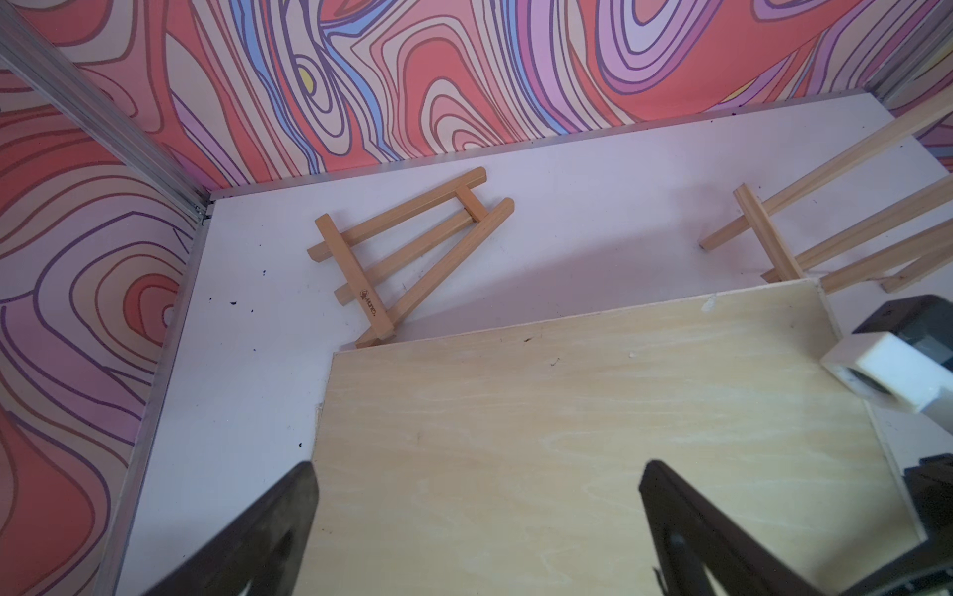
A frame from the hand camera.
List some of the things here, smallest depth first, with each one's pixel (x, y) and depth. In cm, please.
light wooden board: [510, 460], 27.5 cm
light wooden board: [778, 250], 35.4 cm
light wooden board: [382, 327], 38.5 cm
small wooden easel: [360, 284], 40.9 cm
light wooden board: [429, 281], 43.4 cm
light wooden board: [382, 270], 46.0 cm
light wooden board: [477, 211], 46.7 cm
light wooden board: [382, 222], 48.6 cm

